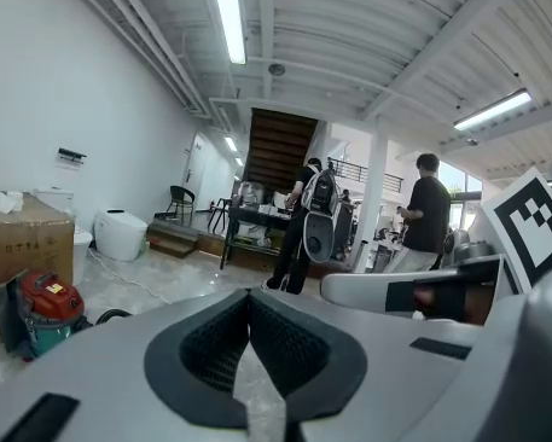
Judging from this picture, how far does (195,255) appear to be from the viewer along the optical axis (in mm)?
2564

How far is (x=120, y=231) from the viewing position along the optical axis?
1542 mm

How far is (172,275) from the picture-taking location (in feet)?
5.80

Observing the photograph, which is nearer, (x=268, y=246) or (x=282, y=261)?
(x=282, y=261)

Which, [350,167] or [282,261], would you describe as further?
[350,167]

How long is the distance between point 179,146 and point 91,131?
205.2cm

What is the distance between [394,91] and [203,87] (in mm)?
3015

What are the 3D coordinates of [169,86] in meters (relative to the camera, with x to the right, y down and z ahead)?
(-1.702, -2.236, 2.216)

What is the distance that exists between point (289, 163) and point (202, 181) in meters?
2.54

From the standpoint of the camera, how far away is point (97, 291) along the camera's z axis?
3.318 ft

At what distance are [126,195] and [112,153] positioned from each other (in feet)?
2.12

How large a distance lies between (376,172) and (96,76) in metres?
4.05

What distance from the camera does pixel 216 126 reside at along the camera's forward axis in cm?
397.8

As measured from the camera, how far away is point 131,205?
7.147 ft

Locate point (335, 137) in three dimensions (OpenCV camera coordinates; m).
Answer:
(1.163, -1.564, 3.241)

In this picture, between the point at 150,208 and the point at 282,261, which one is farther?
the point at 150,208

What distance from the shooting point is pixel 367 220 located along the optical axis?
9.721 ft

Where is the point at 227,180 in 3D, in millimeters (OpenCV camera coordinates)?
(-1506, -1269, 5488)

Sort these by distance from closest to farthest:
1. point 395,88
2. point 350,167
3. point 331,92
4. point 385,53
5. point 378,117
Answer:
1. point 385,53
2. point 395,88
3. point 331,92
4. point 378,117
5. point 350,167

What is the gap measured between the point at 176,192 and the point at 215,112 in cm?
176.5

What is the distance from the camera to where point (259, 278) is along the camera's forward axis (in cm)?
242.1

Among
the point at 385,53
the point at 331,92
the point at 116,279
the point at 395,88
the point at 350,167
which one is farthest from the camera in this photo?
the point at 350,167

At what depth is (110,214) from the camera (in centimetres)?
155.2
